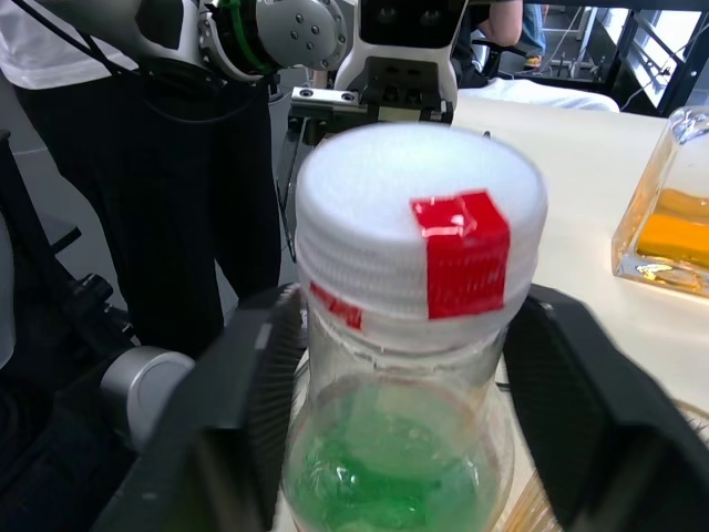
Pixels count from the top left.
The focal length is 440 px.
farther of pixel (681, 165) and pixel (89, 69) ... Pixel (89, 69).
farther from viewpoint pixel (202, 248) vs pixel (422, 176) ... Pixel (202, 248).
pixel (168, 75) or pixel (63, 50) nearer camera ... Pixel (168, 75).
depth of pixel (646, 229) ... 0.322 metres.
est. distance pixel (63, 50) to pixel (646, 229) ... 0.619 metres.
